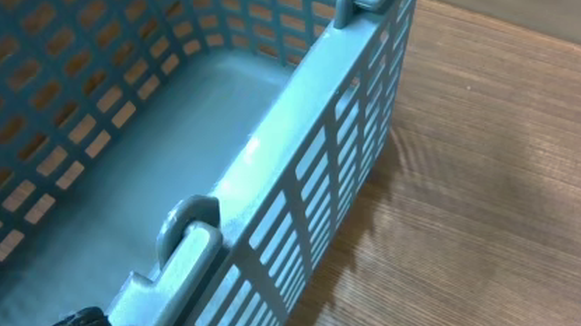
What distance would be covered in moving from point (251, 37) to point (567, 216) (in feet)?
1.149

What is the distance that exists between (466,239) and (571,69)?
23.6 centimetres

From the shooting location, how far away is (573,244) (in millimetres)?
364

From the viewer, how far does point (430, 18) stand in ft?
1.723

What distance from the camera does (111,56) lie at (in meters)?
0.424

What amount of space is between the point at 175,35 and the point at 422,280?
336 mm

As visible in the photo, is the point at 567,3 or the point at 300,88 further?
the point at 567,3

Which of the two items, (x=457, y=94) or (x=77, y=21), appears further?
(x=457, y=94)

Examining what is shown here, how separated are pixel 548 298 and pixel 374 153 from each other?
0.188 m

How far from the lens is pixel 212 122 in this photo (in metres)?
0.468

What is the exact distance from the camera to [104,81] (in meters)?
0.427

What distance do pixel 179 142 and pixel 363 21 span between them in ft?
1.033

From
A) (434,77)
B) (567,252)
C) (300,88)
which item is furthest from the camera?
(434,77)

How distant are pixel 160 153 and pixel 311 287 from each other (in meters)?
0.196

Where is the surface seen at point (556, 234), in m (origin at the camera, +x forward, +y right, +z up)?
(0.371, 0.234, -0.063)

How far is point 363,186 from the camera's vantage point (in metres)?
0.428

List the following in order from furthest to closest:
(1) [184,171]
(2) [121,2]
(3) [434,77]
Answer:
(3) [434,77] → (1) [184,171] → (2) [121,2]

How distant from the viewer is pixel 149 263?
1.322 feet

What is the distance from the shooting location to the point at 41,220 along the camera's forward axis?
42.7cm

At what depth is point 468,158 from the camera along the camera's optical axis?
0.423m

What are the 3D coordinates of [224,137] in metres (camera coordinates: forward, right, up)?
(0.456, -0.062, 0.024)

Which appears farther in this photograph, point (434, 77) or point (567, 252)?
point (434, 77)

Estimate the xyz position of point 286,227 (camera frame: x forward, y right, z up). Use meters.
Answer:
(0.218, -0.001, -0.031)
